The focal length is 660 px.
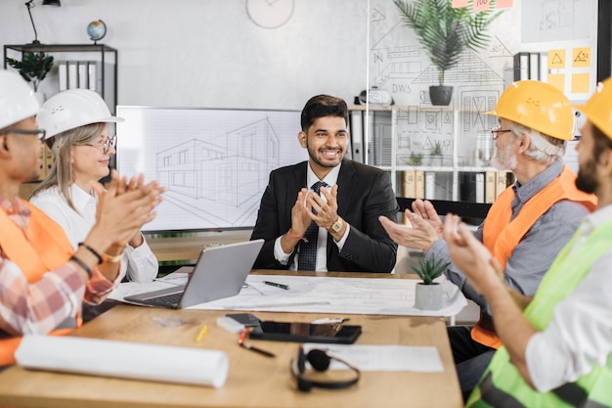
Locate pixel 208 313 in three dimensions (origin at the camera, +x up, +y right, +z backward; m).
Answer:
(-0.30, -0.27, -1.85)

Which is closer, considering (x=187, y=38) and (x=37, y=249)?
(x=37, y=249)

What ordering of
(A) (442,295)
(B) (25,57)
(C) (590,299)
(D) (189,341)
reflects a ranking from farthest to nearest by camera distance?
(B) (25,57) → (A) (442,295) → (D) (189,341) → (C) (590,299)

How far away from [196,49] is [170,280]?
3.01m

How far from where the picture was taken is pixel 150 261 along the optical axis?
8.05ft

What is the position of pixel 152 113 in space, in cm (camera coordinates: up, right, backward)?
(58, -98, -425)

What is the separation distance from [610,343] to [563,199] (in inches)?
35.6

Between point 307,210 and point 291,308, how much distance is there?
714 mm

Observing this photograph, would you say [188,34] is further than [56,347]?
Yes

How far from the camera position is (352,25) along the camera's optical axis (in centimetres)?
490

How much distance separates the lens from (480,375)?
198 centimetres

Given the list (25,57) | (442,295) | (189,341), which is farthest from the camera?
(25,57)

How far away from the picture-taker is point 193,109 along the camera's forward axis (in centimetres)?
431

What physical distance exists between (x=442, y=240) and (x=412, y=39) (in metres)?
1.97

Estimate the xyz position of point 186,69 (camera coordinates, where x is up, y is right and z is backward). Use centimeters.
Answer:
(101, -90, -500)

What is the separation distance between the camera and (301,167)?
3.07 m

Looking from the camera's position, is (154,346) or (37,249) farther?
(37,249)

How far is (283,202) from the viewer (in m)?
2.98

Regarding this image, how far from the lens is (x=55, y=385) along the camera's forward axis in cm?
126

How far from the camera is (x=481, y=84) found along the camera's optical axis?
362 cm

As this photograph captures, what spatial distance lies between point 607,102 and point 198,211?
10.8 feet

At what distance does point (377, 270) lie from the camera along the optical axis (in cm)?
277

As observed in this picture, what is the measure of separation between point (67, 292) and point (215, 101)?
365 cm
